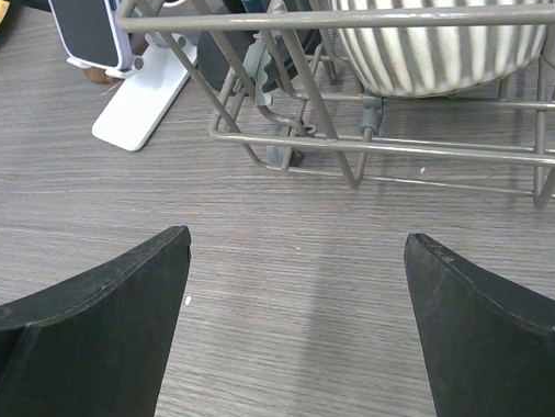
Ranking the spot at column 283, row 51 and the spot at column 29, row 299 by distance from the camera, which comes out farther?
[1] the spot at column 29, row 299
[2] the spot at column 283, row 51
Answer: [2] the spot at column 283, row 51
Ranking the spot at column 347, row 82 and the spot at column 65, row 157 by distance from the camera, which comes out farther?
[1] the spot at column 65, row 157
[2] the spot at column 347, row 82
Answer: [1] the spot at column 65, row 157
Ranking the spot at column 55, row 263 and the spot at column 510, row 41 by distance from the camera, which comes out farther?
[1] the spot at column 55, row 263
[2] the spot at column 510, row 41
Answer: [1] the spot at column 55, row 263
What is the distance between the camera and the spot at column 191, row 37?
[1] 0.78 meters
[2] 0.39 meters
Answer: [2] 0.39 meters
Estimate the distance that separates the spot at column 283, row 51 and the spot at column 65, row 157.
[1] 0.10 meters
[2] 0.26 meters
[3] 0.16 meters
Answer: [2] 0.26 meters
